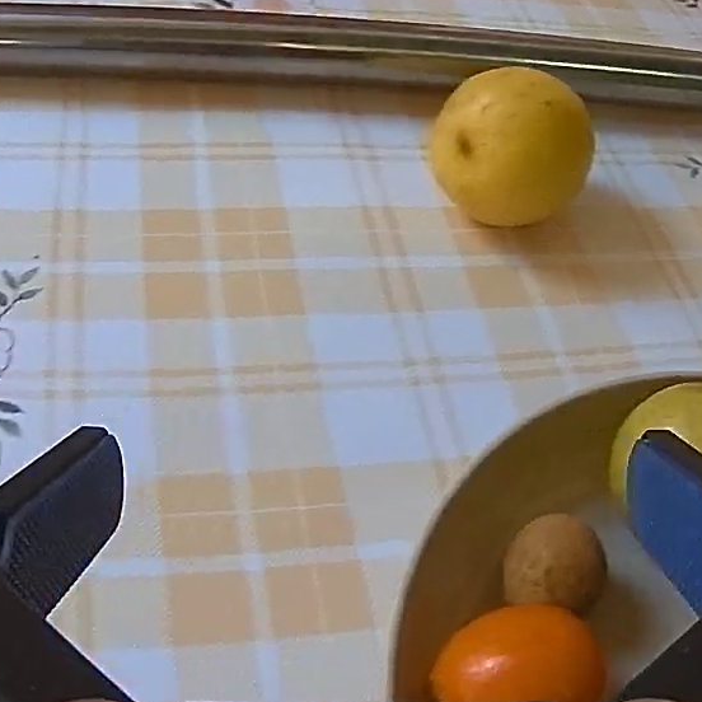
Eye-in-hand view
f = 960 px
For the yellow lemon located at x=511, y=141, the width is 5.5 centimetres.
